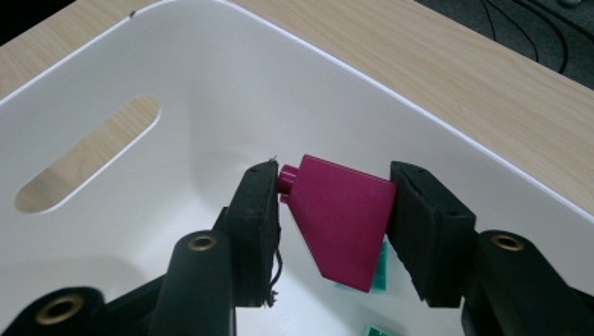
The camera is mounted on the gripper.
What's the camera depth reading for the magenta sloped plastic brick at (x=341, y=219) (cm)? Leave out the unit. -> 9.1
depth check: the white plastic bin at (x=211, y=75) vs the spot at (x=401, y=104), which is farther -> white plastic bin at (x=211, y=75)
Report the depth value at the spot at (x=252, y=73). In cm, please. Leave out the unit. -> 17.9
